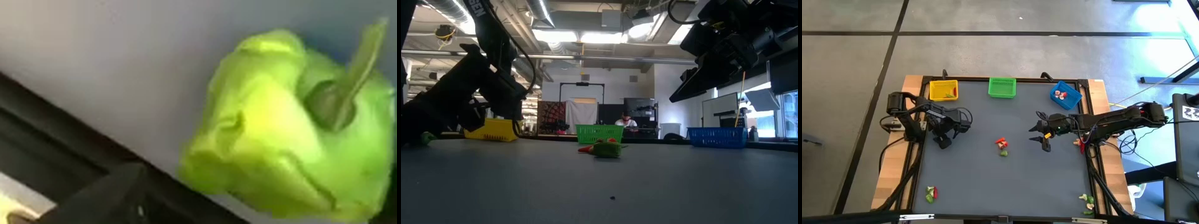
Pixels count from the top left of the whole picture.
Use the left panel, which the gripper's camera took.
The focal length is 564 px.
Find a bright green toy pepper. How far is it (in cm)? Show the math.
Location: (293, 127)
Edges: (204, 114), (396, 123)
Size in pixels = sqrt((396 - 204)^2 + (123 - 114)^2) = 192 px
Physical size ≈ 3.0 cm
Distance from the camera = focal length * physical size / size in pixels = 564 * 3.0 / 192 = 8.8 cm
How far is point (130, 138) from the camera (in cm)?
13.0
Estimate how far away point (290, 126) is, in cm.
8.2
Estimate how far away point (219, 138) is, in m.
0.088
